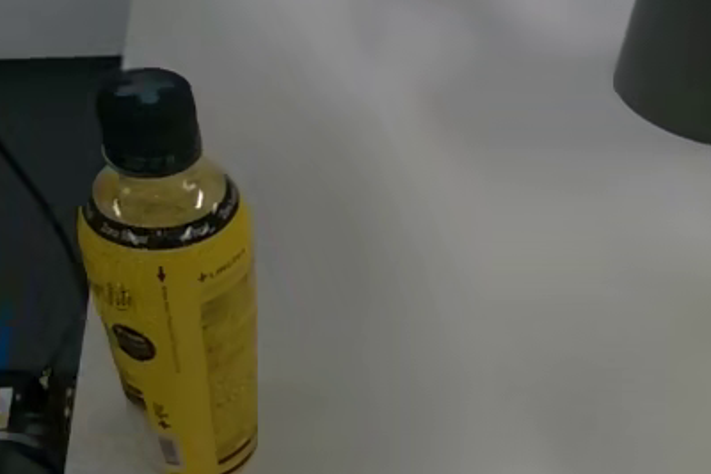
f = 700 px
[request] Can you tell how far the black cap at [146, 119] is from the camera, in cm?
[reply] 21.2 cm
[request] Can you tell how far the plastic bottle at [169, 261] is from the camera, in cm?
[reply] 23.7 cm
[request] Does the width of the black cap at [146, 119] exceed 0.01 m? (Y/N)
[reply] Y
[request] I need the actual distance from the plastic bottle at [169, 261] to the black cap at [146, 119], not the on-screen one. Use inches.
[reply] 1.9 in
